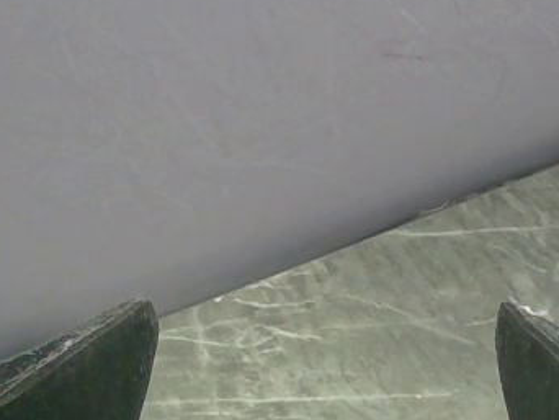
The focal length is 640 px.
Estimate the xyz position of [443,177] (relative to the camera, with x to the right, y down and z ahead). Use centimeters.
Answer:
(12.9, -2.6, 49.4)

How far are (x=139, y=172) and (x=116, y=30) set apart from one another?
0.305 ft

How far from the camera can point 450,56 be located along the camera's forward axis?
39.7cm

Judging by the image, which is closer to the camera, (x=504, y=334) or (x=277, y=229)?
(x=504, y=334)

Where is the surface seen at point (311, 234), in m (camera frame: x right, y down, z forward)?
(0.025, 0.019, 0.480)

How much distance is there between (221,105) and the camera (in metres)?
0.362

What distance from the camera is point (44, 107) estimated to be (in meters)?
0.325

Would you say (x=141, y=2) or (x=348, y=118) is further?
(x=348, y=118)

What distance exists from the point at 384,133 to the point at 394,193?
0.069 m

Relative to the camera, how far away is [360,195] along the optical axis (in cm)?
46.9

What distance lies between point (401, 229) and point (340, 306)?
0.080m

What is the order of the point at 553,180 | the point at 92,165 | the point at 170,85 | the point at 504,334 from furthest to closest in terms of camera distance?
the point at 553,180 > the point at 92,165 > the point at 170,85 > the point at 504,334

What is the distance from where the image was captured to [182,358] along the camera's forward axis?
1.415 ft

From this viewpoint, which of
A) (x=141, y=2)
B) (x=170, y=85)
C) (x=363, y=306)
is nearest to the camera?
(x=141, y=2)

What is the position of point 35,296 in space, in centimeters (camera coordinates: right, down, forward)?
(-15.5, 5.6, 42.4)

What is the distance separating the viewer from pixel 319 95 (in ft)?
1.251

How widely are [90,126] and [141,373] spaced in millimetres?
225

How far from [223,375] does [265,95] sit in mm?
183

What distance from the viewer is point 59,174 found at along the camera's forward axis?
0.359 m

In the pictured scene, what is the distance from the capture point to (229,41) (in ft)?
1.090

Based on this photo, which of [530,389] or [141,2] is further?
[141,2]

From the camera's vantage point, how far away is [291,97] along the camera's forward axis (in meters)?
0.375

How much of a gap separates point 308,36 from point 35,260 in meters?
0.210
